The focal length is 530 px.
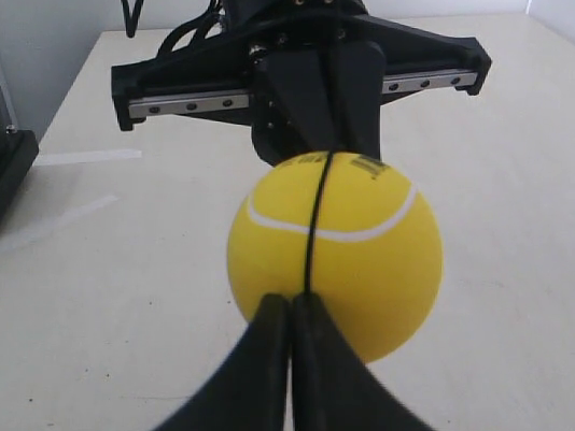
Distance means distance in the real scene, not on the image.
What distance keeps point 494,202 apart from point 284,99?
0.324 meters

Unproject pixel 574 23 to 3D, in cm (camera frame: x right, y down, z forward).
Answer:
(41.1, -27.6, 74.5)

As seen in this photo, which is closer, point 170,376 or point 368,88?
point 368,88

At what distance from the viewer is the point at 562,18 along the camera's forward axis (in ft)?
2.532

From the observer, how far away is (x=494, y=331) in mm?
342

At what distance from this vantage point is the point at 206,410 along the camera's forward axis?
73 mm

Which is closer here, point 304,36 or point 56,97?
point 304,36

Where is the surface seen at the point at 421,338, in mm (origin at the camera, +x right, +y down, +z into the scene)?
(85, 77, 338)

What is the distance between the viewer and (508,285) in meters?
0.373

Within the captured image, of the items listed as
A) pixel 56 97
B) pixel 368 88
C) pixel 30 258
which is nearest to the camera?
pixel 368 88

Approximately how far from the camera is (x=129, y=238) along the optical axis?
0.426 meters

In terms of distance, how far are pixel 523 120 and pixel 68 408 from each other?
1.656 feet

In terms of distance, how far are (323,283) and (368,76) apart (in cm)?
9.7

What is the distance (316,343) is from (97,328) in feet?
0.968

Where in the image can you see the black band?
(310,231)

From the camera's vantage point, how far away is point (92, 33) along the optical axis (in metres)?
0.819

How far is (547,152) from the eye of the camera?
516 mm

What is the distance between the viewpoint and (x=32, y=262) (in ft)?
1.328
